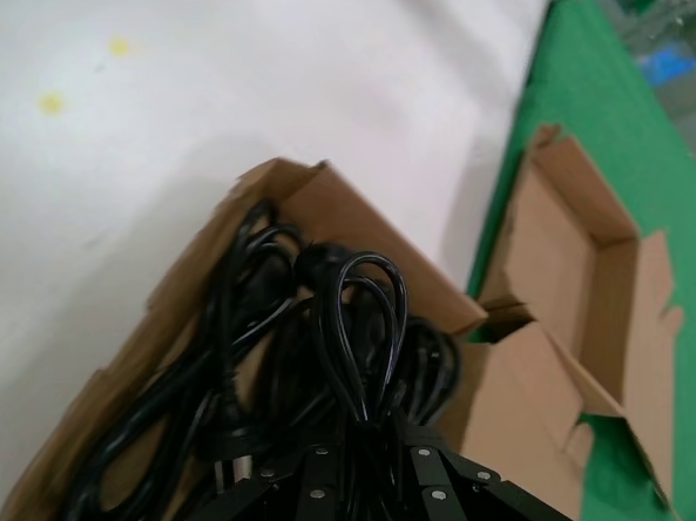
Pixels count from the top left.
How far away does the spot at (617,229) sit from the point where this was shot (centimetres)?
57.8 cm.
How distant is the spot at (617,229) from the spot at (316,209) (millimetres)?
453 mm.
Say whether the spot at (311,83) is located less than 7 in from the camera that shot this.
No.
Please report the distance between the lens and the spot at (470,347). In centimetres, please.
36.3 cm.
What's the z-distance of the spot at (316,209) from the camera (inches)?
12.3 in.
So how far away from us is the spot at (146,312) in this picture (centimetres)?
25.7 cm.
